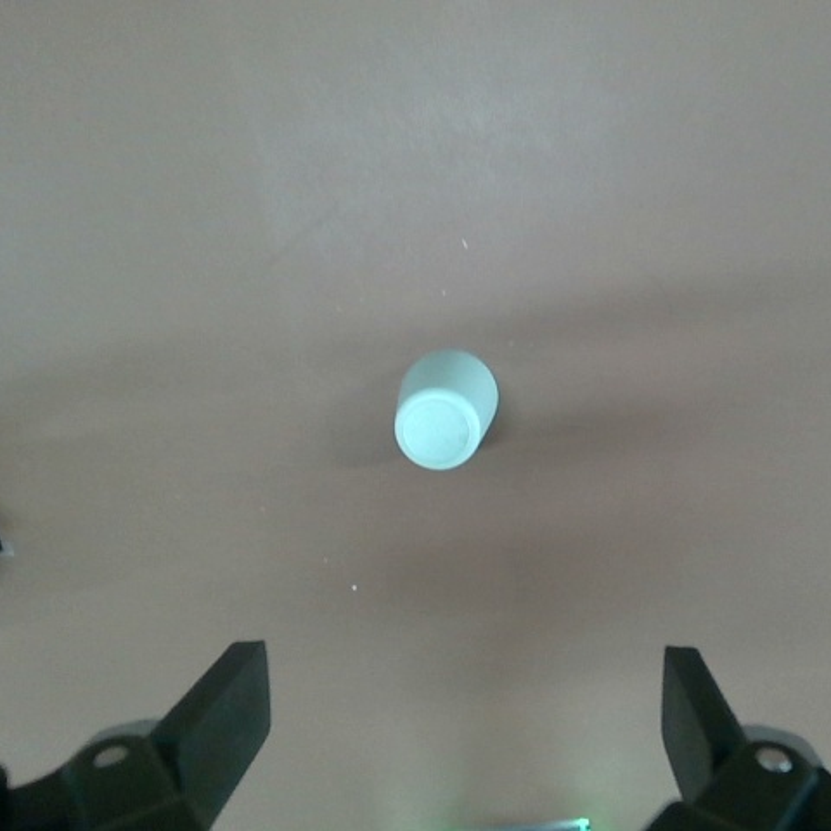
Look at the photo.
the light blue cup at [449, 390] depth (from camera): 43.8 cm.
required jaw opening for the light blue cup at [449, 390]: 6.4 cm.
